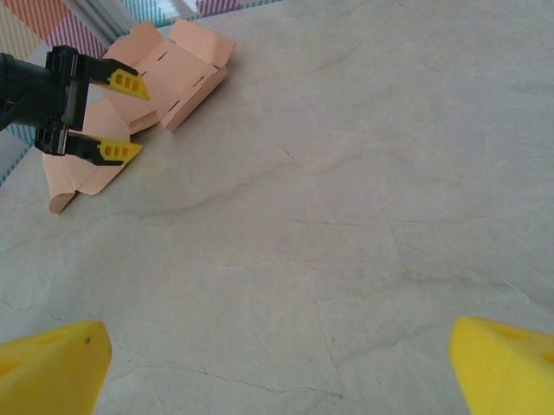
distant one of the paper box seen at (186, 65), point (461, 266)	The paper box seen at (186, 65)
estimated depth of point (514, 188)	212 mm
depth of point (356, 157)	277 mm
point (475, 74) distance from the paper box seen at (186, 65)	365 mm
